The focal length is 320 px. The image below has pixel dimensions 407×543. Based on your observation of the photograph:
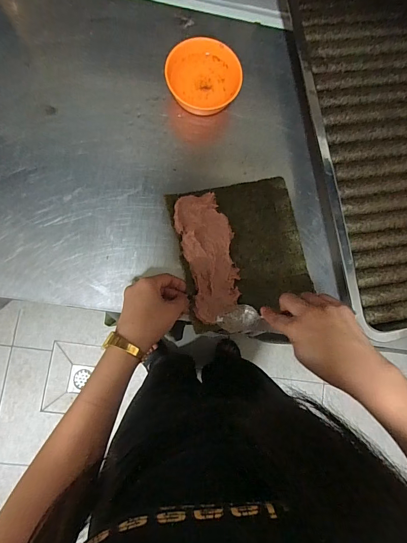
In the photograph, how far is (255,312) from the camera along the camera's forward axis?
42.9 centimetres

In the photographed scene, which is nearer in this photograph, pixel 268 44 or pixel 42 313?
pixel 268 44

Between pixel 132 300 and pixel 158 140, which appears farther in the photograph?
pixel 158 140

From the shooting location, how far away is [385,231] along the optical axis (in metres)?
0.461

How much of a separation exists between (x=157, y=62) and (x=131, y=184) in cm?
19.0

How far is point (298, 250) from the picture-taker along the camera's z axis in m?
0.474

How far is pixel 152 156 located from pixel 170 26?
0.205 metres

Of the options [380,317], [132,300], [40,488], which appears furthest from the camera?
[380,317]

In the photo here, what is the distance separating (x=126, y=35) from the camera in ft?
1.581

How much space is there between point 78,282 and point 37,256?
6.6 cm

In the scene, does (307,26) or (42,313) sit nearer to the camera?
(307,26)

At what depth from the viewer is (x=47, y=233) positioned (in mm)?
443

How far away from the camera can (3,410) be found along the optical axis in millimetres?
1142

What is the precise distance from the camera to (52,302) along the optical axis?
1.420 ft

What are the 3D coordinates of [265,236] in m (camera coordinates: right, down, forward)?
(0.090, -0.051, 0.473)

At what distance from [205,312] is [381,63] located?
0.475 meters

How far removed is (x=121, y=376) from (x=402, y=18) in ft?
2.229

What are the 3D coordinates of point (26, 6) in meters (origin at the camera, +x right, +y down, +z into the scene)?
(-0.261, -0.392, 0.477)

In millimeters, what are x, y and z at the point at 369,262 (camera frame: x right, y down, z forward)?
(233, -12, 453)

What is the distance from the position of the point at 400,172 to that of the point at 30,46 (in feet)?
1.874

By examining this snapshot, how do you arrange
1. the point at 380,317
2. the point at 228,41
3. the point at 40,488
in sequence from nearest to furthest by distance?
the point at 40,488, the point at 380,317, the point at 228,41

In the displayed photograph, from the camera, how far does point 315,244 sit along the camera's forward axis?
479mm

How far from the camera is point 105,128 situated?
472 millimetres
